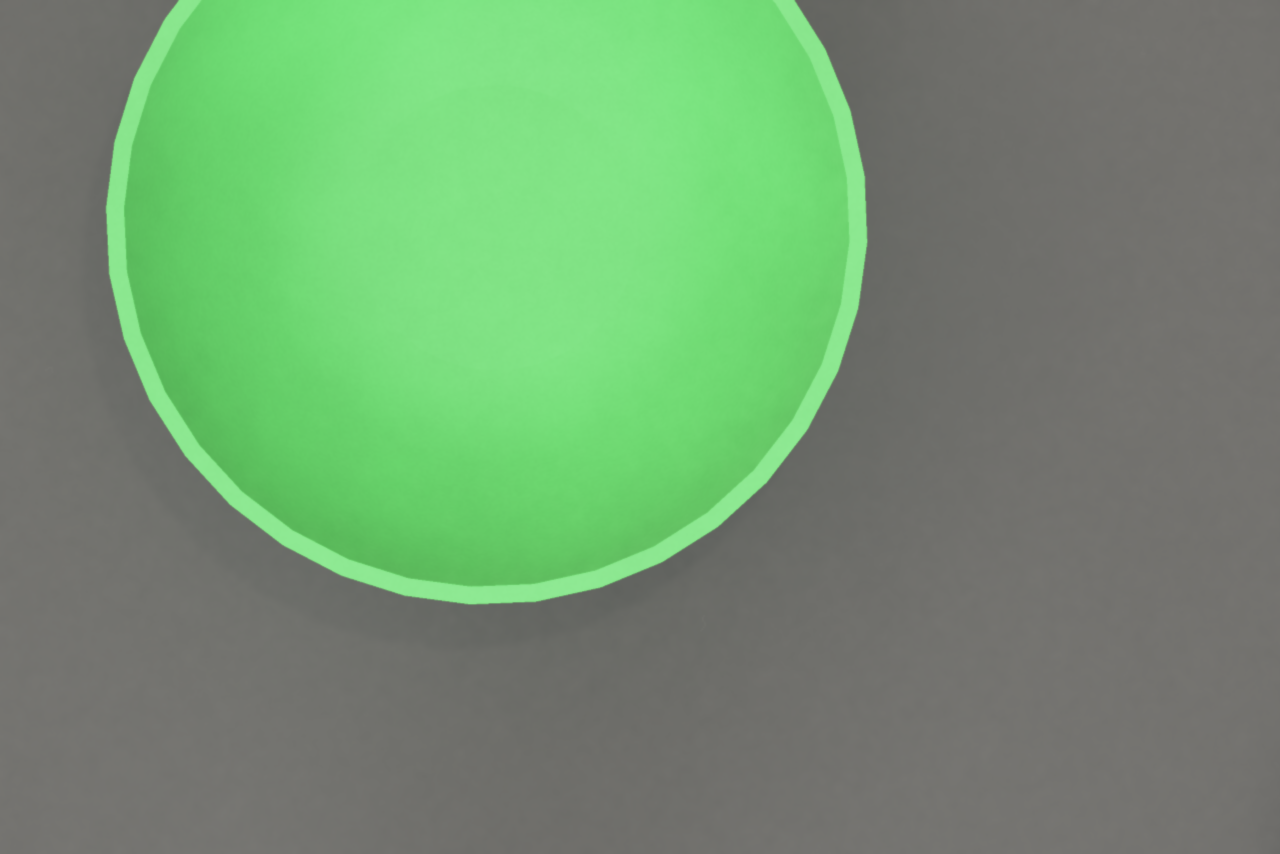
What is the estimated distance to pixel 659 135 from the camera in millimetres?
694

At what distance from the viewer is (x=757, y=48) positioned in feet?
2.194

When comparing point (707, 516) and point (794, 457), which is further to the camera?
point (794, 457)

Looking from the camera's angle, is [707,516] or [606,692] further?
[606,692]

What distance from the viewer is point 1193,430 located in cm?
70.2

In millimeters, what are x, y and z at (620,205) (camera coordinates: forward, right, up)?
(696, -4, 41)

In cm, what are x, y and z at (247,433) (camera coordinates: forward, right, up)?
(67.2, -7.0, -0.1)

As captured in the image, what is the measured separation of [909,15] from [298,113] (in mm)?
114

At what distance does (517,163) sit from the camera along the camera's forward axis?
2.282 ft

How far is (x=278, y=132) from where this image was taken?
0.688 metres

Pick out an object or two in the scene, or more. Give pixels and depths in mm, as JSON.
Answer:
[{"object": "bowl", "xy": [486, 273], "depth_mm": 696}]

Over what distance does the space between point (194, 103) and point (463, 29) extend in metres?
0.054

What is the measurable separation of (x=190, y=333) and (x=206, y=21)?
2.18 inches

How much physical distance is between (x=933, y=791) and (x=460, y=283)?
129 mm

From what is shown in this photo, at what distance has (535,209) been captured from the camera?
69.6 centimetres

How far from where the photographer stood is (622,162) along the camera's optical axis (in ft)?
2.282

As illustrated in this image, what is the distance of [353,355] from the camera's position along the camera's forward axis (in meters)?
0.696
